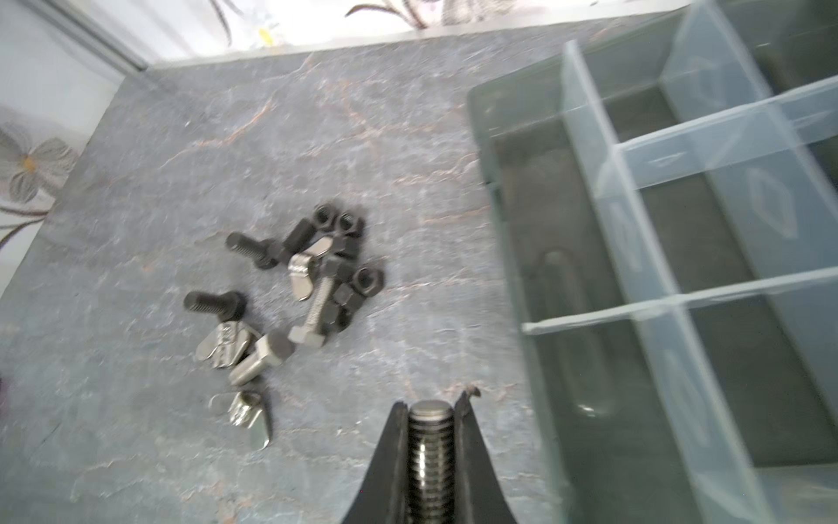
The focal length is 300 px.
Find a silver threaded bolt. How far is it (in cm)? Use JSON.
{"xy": [432, 413], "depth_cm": 8.3}
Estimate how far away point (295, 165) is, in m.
0.301
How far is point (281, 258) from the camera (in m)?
0.242
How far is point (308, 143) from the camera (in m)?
0.304
